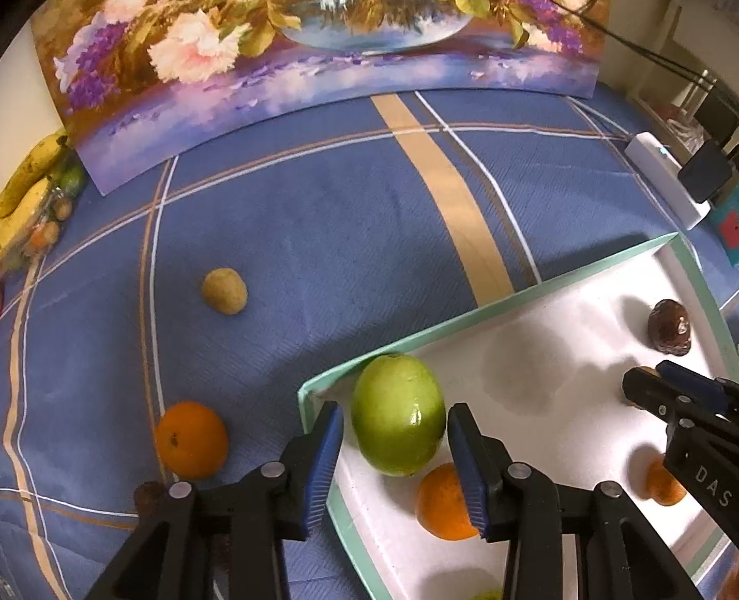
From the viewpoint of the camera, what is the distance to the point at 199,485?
5.14 inches

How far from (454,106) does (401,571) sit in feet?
1.12

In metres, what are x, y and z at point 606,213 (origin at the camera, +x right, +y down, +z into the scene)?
(0.182, -0.072, 0.191)

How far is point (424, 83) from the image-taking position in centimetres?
25.2

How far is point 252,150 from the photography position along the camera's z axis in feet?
0.74

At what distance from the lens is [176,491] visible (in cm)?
6.0

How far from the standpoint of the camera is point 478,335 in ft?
0.51

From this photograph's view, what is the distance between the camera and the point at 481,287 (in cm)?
16.8

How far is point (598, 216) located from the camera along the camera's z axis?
18.9 centimetres

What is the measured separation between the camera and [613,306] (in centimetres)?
16.2

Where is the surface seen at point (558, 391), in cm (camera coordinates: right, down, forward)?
(10.1, 4.8, 14.3)

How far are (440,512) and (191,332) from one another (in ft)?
0.52

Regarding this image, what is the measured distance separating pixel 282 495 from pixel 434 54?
0.33 meters

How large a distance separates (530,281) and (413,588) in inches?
7.12

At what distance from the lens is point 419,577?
0.11m

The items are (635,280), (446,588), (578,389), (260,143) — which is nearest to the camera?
(446,588)

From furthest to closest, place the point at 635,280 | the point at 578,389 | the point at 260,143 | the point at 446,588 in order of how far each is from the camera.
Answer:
the point at 260,143 → the point at 635,280 → the point at 578,389 → the point at 446,588

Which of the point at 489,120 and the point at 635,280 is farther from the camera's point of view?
the point at 489,120

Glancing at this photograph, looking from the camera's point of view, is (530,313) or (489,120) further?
(489,120)

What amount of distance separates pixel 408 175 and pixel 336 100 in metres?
0.13

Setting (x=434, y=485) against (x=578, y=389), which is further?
(x=578, y=389)

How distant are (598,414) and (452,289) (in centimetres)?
11.2

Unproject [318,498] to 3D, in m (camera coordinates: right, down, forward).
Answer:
(-0.015, 0.053, 0.072)
